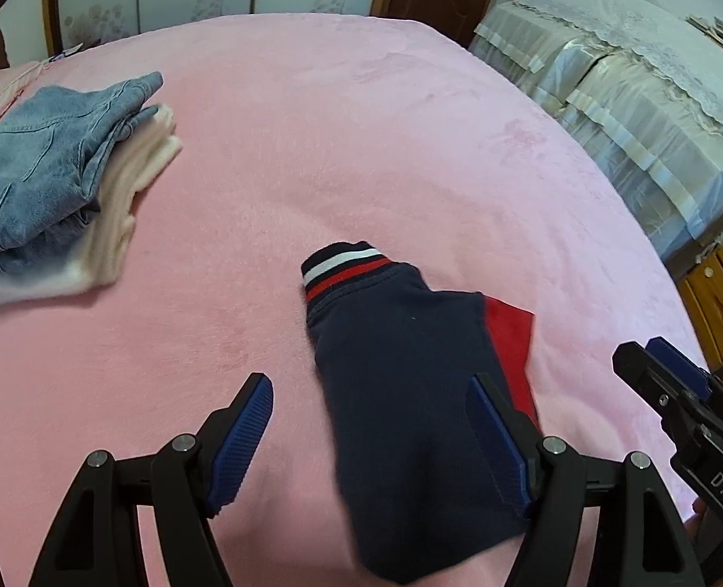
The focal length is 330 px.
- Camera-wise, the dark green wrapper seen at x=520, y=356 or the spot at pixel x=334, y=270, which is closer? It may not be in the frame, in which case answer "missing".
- missing
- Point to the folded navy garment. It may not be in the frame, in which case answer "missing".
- x=410, y=386
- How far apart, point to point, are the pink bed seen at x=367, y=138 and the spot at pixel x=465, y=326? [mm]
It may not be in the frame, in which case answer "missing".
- The pink bed seen at x=367, y=138 and the spot at pixel x=465, y=326 are 287mm apart.
